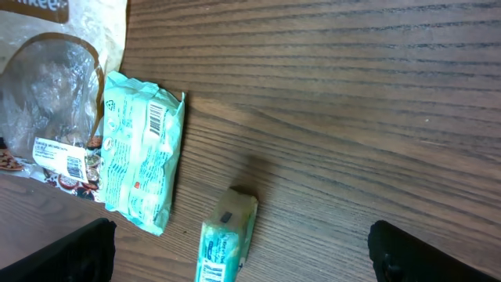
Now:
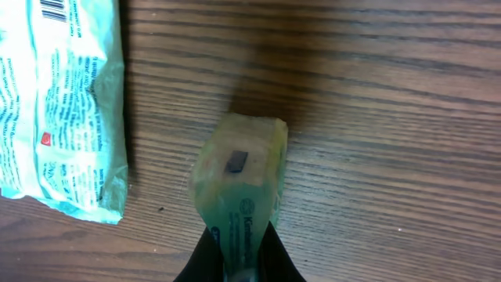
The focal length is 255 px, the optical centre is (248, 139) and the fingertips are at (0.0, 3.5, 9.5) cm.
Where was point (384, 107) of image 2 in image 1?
[305, 196]
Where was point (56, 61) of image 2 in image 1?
[150, 150]
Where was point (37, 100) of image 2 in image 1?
[137, 166]
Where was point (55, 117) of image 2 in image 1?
[144, 175]
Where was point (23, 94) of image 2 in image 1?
[131, 161]
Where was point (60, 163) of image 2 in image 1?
[141, 198]
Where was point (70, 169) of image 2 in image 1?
[144, 202]
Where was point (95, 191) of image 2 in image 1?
[153, 215]
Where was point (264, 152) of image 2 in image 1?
[240, 214]
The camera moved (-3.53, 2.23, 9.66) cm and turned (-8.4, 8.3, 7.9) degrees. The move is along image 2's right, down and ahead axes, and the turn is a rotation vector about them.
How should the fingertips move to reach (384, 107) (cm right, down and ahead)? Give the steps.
In image 1: (305, 196)
Lens distortion: small
Without the rotation = (305, 196) rotated by (8.4, -8.3, -7.9) degrees = (271, 151)
Shift in x = 271 - 384 = -113 px
Pixels from centre = 271 - 248 = 23 px
Depth = (focal length * move right - pixels from centre * move ahead) / shift = (255 * (-3.53) - 23 * 9.66) / (-113) = (-900.15 - 222.18) / (-113) = -1122.33 / (-113) = 9.9 cm
Right of the camera = (x - centre x) * depth / focal length = (384 - 248) * 9.9 / 255 = 5.3 cm
Down from the camera = (y - centre y) * depth / focal length = (107 - 139) * 9.9 / 255 = -1.2 cm
Offset = (right, down, depth) - fingertips = (5.3, -1.2, 9.9) - (0.0, 3.5, 9.5) = (5.3, -4.7, 0.4) cm
Would closing now pinch that exact spot? no
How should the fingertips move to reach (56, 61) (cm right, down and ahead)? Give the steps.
In image 1: (150, 150)
Lens distortion: small
Without the rotation = (150, 150) rotated by (8.4, -8.3, -7.9) degrees = (105, 129)
Shift in y = 129 - 61 = 68 px
Pixels from centre = 129 - 139 = -10 px
Depth = (focal length * move down - pixels from centre * move ahead) / shift = (255 * 2.23 - (-10) * 9.66) / 68 = (568.65 - (-96.6)) / 68 = 665.25 / 68 = 9.8 cm
Right of the camera: about -7.5 cm
Down from the camera: about -3.1 cm
Offset = (right, down, depth) - fingertips = (-7.5, -3.1, 9.8) - (0.0, 3.5, 9.5) = (-7.5, -6.6, 0.3) cm
Would closing now pinch that exact spot? no
